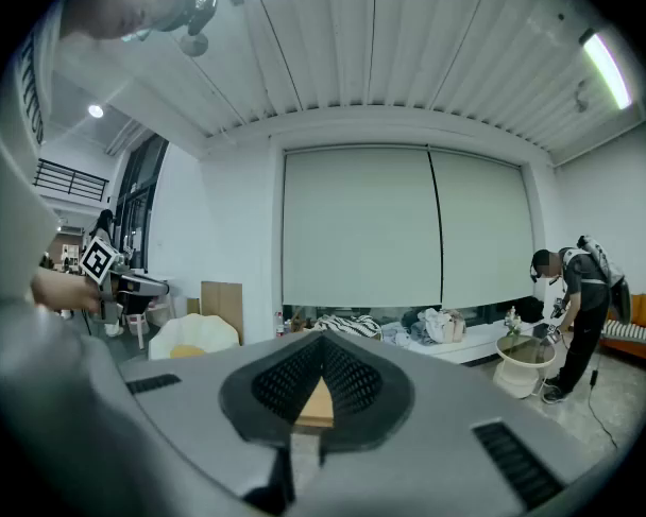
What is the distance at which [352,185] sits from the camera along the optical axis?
1624 millimetres

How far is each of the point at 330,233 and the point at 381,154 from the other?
3.601 ft

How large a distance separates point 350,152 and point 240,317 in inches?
87.42

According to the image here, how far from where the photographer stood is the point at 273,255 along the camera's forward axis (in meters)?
1.588

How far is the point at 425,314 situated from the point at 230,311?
2113mm

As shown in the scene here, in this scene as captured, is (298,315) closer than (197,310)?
Yes

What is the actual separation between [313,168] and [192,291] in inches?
83.92

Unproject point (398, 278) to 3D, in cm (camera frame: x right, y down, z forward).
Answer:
(77.4, 20.9, 154.3)

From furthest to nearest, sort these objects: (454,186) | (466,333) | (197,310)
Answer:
(197,310)
(454,186)
(466,333)

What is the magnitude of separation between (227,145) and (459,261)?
3.130 m

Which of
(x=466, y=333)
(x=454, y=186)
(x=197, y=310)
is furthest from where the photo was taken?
(x=197, y=310)

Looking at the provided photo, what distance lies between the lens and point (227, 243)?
5.356ft

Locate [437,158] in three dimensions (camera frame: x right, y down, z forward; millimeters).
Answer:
(1354, -1181, 1473)

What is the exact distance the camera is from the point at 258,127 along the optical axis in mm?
1526

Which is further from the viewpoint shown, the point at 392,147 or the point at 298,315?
the point at 392,147

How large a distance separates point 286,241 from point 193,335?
144.3cm

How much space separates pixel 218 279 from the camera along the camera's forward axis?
5.400ft

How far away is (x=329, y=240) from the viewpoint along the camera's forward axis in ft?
5.425

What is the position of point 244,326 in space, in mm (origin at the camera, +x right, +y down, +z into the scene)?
(-848, 742, 1585)

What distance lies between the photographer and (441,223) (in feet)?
4.849

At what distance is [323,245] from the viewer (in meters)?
1.663

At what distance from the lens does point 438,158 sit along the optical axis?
1.471 m

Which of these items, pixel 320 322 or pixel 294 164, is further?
pixel 294 164
